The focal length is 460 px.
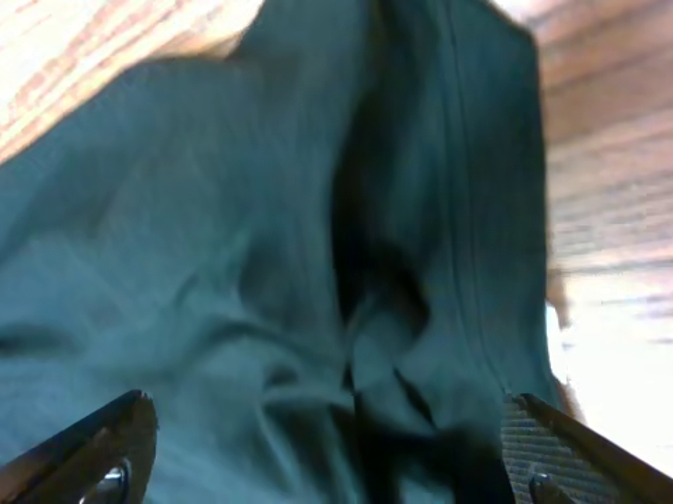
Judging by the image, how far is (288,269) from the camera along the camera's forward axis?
149mm

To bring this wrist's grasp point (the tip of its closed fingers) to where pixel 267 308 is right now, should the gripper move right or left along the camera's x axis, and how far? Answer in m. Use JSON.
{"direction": "left", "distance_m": 0.021}

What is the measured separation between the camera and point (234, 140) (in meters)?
0.139

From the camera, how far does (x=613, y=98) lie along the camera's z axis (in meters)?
0.113

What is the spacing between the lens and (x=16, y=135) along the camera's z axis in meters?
0.181

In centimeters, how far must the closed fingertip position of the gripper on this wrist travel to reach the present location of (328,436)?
7.4

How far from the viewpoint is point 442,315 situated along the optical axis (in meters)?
0.152

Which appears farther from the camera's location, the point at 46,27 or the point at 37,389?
the point at 37,389

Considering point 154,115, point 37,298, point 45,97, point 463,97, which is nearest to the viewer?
point 463,97

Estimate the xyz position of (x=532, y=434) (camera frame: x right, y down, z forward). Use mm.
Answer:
(35, 33, 82)

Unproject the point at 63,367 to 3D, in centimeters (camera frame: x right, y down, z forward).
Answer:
(-12.8, 5.4, 21.0)

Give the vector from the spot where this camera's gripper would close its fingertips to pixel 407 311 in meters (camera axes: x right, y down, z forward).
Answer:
(0.025, -0.015, 0.056)

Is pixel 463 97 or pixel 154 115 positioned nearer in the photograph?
pixel 463 97

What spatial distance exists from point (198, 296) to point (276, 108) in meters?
0.073

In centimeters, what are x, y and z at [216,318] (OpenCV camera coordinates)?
(-4.3, 2.4, 16.2)

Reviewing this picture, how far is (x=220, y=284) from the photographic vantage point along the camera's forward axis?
0.507ft

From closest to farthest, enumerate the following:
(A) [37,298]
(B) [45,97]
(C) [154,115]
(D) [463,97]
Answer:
(D) [463,97] → (C) [154,115] → (B) [45,97] → (A) [37,298]

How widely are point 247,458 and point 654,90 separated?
0.165 metres

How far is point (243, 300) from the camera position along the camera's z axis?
0.152 m

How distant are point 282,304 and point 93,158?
0.089 m

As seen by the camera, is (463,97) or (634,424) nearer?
(463,97)

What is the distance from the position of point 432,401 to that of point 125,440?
11.9cm

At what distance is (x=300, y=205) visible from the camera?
0.140 metres

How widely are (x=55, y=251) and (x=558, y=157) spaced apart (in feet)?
0.609

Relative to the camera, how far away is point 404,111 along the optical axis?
4.99 inches

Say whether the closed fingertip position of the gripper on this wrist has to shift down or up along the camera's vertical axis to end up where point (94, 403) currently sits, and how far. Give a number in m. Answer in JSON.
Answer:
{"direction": "down", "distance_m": 0.037}

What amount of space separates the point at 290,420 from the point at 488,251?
89mm
